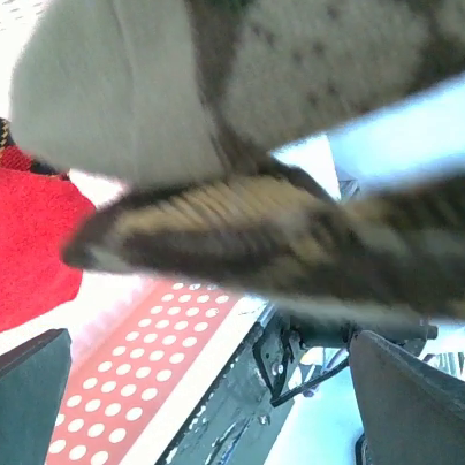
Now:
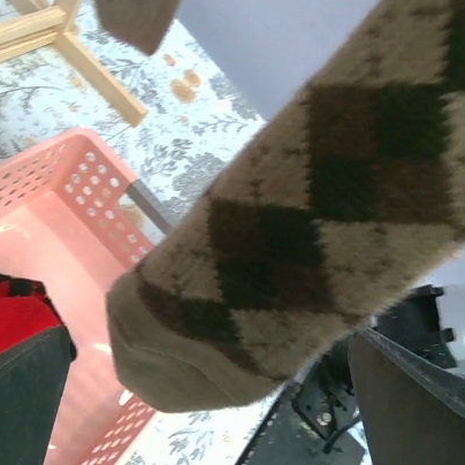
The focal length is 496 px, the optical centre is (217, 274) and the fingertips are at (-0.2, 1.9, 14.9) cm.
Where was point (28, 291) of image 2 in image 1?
[57, 171]
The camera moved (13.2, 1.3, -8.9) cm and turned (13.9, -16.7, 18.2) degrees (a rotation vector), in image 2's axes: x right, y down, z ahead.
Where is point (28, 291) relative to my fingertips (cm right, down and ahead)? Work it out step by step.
Match in image 1: (57, 171)
Lens distortion: small
Without the rotation = (57, 171) rotated by (-13.9, 16.7, -18.2) degrees = (202, 323)
Disparity in x = 202 - 28 = 174 px
Pixels from centre = 202 - 217 = -15 px
Depth = (focal length × move right - pixels from centre × move ahead) / disparity = (496 × 13.2 - (-15) × (-8.9)) / 174 = (6547.2 - 133.5) / 174 = 6413.7 / 174 = 36.9 cm
Right of the camera = (x - centre x) × depth / focal length = (28 - 217) × 36.9 / 496 = -14.1 cm
Down from the camera = (y - centre y) × depth / focal length = (291 - 274) × 36.9 / 496 = 1.3 cm
From the fingertips = (right, down, depth) - fingertips = (-14.1, 1.3, 36.9) - (-0.2, 1.9, 14.9) = (-13.9, -0.6, 22.0) cm
Between the fingers? no
